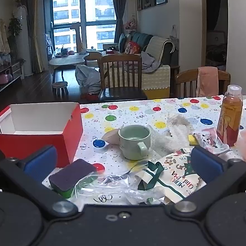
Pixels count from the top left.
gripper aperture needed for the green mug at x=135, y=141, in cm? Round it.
about 8 centimeters
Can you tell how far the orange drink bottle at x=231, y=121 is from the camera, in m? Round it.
about 0.53 meters
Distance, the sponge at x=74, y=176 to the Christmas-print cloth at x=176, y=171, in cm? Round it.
about 23 centimeters
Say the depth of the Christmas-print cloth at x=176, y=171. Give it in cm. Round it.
about 44 centimeters
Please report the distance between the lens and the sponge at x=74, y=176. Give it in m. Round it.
about 0.44 meters
